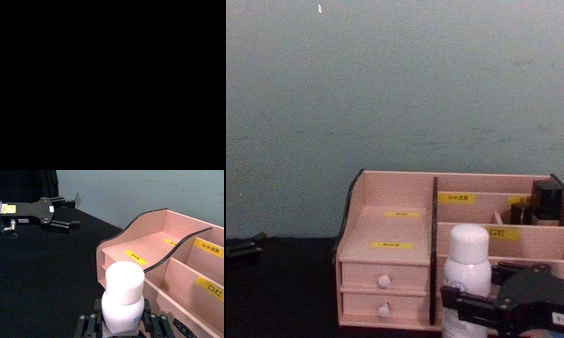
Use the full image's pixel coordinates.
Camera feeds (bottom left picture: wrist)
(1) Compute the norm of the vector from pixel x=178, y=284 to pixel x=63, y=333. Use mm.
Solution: Around 194 mm.
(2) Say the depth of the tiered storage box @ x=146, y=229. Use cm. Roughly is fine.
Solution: Around 34 cm.
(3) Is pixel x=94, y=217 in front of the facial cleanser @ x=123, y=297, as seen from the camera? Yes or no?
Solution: No.
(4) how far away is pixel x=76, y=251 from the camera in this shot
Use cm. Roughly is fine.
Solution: Around 44 cm.
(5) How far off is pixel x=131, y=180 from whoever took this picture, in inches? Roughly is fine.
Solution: Around 19 in.
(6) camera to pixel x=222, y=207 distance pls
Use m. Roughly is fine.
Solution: Around 0.32 m.
